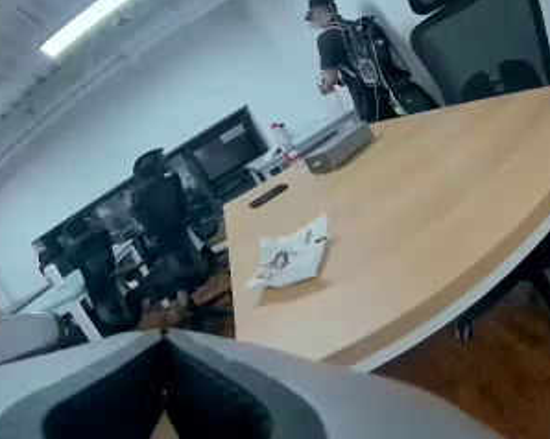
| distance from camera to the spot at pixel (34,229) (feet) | 9.4 |
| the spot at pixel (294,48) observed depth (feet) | 9.8 |
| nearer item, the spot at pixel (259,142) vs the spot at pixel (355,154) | spot at pixel (355,154) |
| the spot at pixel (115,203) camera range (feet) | 10.1 |
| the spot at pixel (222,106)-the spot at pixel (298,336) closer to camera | spot at pixel (298,336) |
